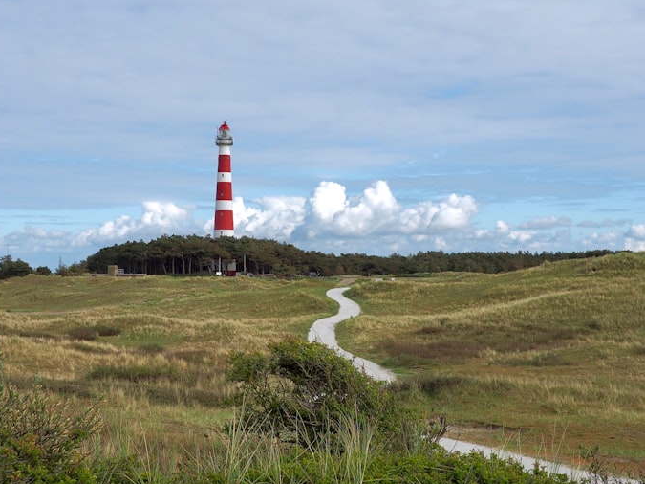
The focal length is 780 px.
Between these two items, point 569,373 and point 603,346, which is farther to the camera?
point 603,346

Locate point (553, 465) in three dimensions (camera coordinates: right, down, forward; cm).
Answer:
(215, 208, 711)

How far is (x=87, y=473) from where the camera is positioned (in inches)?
172

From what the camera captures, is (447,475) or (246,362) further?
(246,362)

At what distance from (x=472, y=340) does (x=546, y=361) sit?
764cm

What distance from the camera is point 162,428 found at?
10.7 metres

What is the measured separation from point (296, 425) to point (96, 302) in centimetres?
6233

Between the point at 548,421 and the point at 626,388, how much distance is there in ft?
19.0

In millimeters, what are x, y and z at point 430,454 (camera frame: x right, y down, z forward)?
(957, 1886, 6833)

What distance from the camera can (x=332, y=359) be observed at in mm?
8831

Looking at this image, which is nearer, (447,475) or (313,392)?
(447,475)

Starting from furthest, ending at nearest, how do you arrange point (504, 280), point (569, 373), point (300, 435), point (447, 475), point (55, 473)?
point (504, 280) → point (569, 373) → point (300, 435) → point (447, 475) → point (55, 473)

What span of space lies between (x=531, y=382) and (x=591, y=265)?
45692 millimetres

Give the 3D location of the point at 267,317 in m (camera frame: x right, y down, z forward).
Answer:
(-3.58, 4.91, 51.17)

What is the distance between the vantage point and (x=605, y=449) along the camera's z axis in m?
13.5

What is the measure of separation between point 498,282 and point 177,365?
44.1 meters

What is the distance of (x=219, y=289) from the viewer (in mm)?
71715

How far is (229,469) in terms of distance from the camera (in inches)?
228

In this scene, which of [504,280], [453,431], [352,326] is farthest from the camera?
[504,280]

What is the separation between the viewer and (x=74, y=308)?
6455 centimetres

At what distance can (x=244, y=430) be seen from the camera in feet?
25.3

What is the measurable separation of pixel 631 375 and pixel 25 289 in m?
62.6

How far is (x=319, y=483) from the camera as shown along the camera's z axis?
570cm
